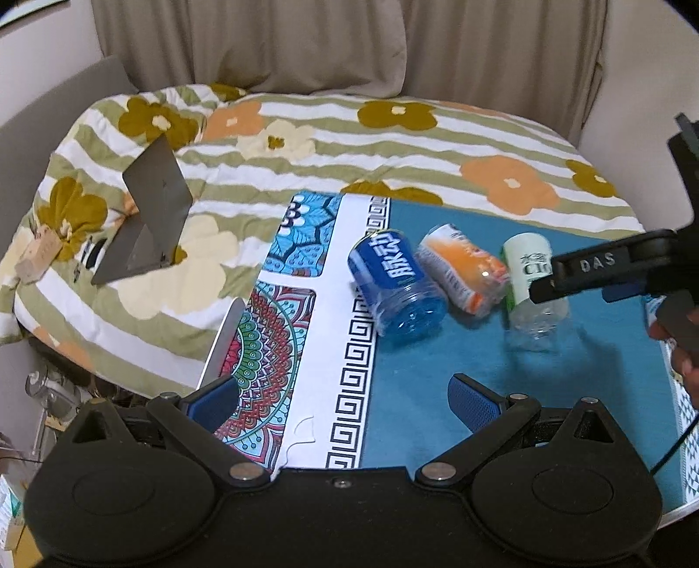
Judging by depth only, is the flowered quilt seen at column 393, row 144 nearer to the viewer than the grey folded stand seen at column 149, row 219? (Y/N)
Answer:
N
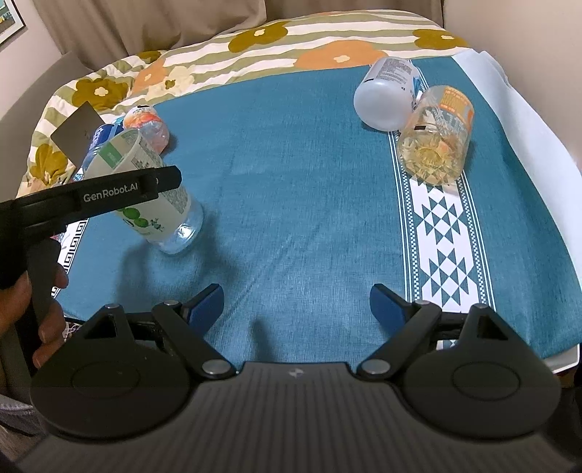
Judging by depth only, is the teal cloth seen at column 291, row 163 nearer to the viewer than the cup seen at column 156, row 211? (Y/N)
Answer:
N
